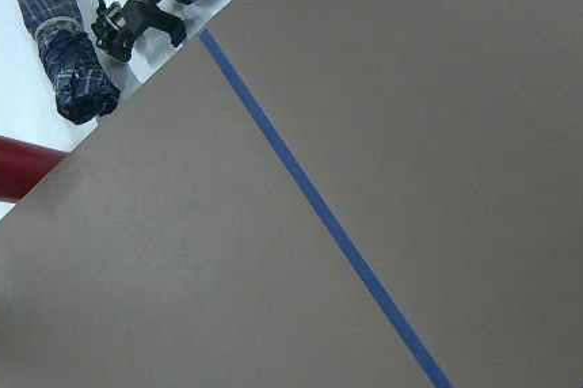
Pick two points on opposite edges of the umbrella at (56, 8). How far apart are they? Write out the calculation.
True size: about 5.7 cm
Edge pixels: (23, 19), (76, 3)
Size in the image = sqrt((76 - 23)^2 + (19 - 3)^2) = 55 px
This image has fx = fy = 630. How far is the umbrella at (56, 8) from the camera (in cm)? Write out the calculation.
Depth = focal length * true size / size in the image = 630 * 5.7 / 55 = 65.3 cm
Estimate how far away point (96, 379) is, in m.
0.516
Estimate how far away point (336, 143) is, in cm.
47.6
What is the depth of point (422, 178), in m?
0.449
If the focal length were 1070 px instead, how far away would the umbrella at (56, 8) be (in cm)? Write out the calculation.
Depth = focal length * true size / size in the image = 1070 * 5.7 / 55 = 110.9 cm
